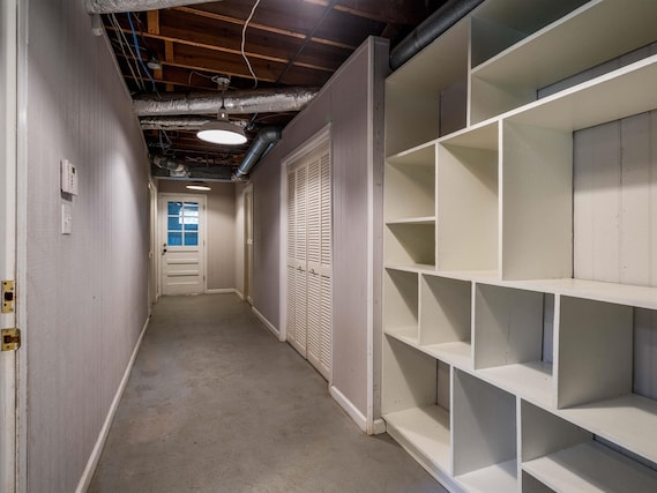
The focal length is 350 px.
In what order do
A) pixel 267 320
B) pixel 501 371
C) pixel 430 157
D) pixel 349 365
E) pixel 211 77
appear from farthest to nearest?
pixel 267 320 > pixel 211 77 > pixel 349 365 > pixel 430 157 > pixel 501 371

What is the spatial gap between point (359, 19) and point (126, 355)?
3.23m

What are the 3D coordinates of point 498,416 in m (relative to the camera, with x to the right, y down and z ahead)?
(0.86, 0.86, 1.73)

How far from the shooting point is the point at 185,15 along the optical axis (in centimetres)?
225

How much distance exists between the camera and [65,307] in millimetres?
1530

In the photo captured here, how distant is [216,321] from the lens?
17.1 feet

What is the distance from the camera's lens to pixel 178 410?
8.43 ft

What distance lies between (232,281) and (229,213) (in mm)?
1523

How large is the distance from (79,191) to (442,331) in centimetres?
200

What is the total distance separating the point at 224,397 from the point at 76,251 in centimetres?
162

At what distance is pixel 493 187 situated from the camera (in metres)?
1.83

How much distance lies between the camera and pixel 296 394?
9.23 feet

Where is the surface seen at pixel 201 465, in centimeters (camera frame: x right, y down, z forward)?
(-69, 120, 195)

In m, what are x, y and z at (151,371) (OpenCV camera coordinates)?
(-1.63, 1.16, 3.31)

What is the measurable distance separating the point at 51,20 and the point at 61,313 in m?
1.14

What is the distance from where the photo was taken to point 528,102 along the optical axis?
1689 millimetres

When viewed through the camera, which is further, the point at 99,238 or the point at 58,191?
the point at 99,238

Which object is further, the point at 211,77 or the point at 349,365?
the point at 211,77

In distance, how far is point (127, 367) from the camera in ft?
10.2

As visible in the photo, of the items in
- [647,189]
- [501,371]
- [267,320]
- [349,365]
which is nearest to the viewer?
[647,189]

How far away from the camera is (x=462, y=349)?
72.0 inches

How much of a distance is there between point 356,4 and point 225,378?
119 inches

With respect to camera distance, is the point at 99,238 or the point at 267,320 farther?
the point at 267,320
